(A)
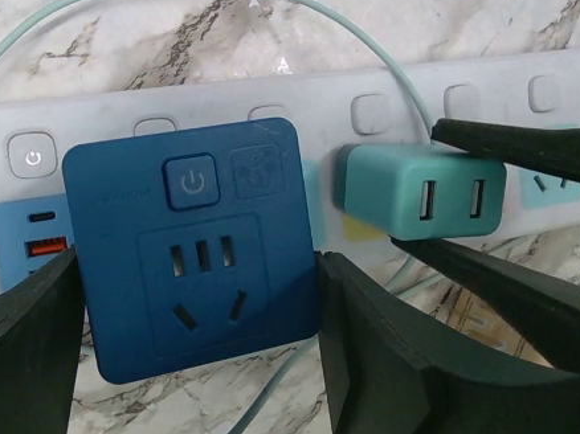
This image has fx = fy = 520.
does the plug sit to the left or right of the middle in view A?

Right.

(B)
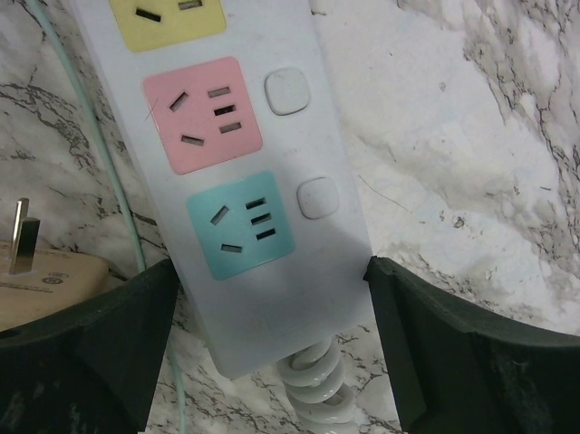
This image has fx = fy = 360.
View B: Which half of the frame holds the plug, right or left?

Left.

